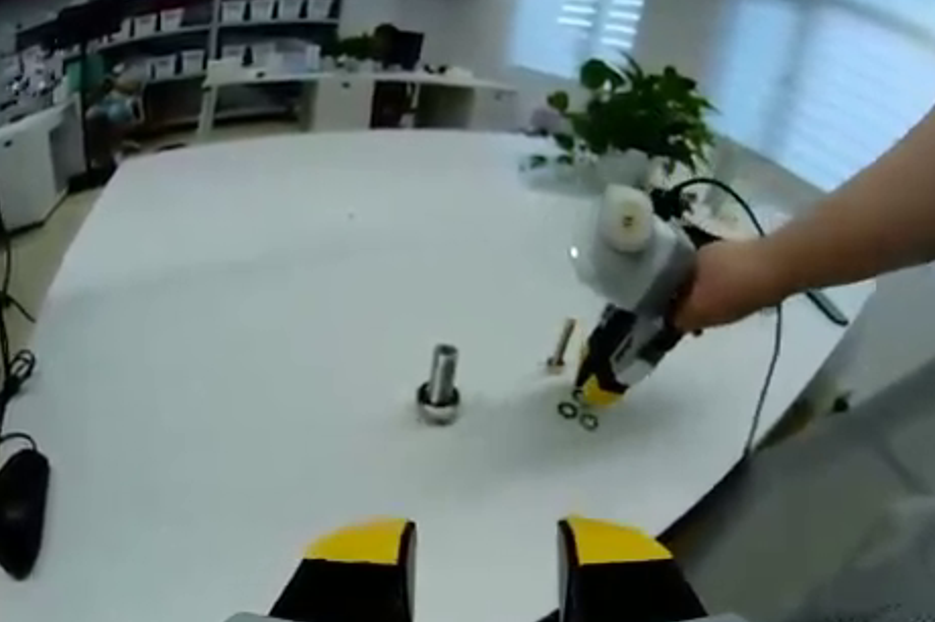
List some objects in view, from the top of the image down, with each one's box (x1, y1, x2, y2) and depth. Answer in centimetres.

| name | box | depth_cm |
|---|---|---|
| white storage box | [220, 0, 248, 24] | 358.6 |
| white storage box | [181, 51, 205, 75] | 370.2 |
| white storage box | [150, 55, 177, 79] | 349.9 |
| green potted plant | [528, 57, 713, 189] | 89.2 |
| large metal bolt | [417, 344, 459, 425] | 34.3 |

